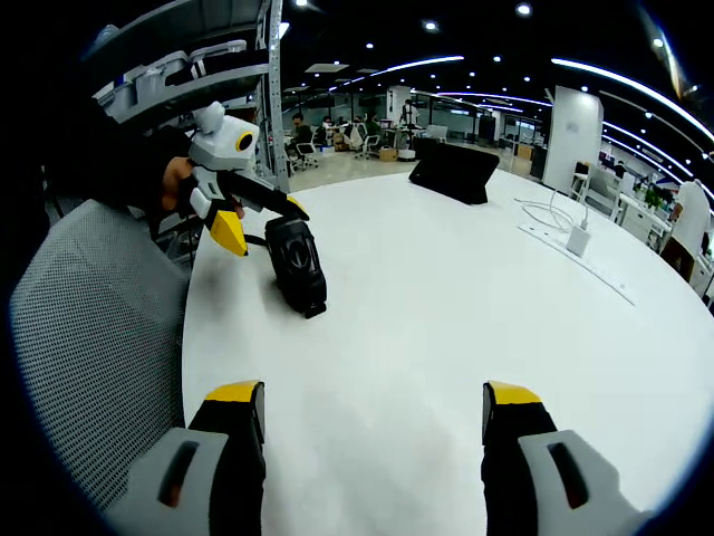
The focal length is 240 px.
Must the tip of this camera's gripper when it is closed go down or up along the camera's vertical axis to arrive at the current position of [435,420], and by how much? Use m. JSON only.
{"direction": "down", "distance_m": 0.048}

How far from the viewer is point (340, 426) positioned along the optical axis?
147mm

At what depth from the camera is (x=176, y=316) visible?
0.239 metres

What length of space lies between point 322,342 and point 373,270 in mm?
122

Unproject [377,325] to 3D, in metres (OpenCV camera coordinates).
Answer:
(0.011, 0.050, 0.228)

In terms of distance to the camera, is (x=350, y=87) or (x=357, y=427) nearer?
(x=357, y=427)

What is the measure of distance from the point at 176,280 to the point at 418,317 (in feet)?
1.127

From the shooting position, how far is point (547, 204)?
1.844 feet

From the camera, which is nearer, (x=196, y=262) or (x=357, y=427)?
(x=357, y=427)

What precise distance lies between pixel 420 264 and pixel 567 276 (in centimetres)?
25.4

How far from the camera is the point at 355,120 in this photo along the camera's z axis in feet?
15.075

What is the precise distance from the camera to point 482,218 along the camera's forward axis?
0.439 m

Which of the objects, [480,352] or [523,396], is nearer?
[523,396]

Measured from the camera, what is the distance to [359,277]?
0.289 meters

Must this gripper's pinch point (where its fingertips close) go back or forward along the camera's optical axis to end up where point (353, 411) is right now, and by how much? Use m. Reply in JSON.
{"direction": "forward", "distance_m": 0.032}

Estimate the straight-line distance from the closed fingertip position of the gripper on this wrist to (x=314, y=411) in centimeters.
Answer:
6.9

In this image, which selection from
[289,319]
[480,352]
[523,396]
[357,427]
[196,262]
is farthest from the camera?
[196,262]

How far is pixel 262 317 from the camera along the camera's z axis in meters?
0.236

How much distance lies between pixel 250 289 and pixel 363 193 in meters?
0.377

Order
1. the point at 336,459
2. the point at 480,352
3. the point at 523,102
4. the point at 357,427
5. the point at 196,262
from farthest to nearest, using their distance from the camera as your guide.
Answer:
the point at 523,102 > the point at 196,262 > the point at 480,352 > the point at 357,427 > the point at 336,459

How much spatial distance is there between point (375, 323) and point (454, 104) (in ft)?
22.279

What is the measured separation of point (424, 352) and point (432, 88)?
6.895 metres

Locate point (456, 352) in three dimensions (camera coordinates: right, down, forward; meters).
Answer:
(0.082, 0.071, 0.197)

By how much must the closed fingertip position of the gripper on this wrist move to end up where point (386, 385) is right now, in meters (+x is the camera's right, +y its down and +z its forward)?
(0.012, 0.028, 0.049)

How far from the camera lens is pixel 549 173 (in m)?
3.523

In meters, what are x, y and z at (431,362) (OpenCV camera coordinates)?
(0.056, 0.077, 0.191)

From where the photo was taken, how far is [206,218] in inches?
7.21
